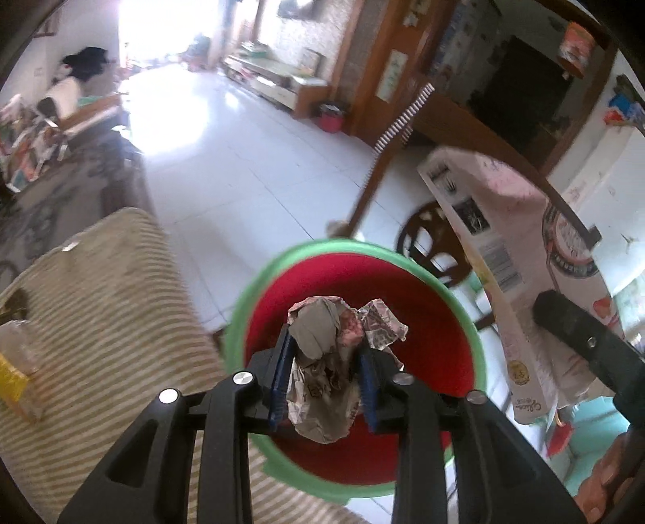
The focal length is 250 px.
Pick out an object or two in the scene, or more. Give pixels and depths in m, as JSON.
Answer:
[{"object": "crumpled paper wrapper", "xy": [323, 323], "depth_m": 0.100}]

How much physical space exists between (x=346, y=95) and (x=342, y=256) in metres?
2.27

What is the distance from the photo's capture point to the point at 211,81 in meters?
2.51

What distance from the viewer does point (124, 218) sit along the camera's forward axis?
25.6cm

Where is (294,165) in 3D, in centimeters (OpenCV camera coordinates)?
(-19.6, -74.0, 161.6)

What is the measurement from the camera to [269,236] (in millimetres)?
1235

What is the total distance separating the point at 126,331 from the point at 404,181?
2.01 m

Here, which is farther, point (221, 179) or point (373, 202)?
point (373, 202)

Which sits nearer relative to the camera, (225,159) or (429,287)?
(429,287)

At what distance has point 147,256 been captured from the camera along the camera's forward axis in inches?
9.51

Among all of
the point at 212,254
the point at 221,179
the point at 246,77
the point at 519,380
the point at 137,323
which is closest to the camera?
the point at 519,380

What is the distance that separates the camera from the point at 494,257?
0.10m

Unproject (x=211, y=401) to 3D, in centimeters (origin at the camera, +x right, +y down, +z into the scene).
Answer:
(-3.5, 4.1, 6.4)

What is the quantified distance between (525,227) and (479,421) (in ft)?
0.32

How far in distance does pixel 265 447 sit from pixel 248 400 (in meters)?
0.10

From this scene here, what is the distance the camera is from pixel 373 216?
59.05 inches

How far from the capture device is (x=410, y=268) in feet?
0.86

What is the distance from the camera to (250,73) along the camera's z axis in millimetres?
2161
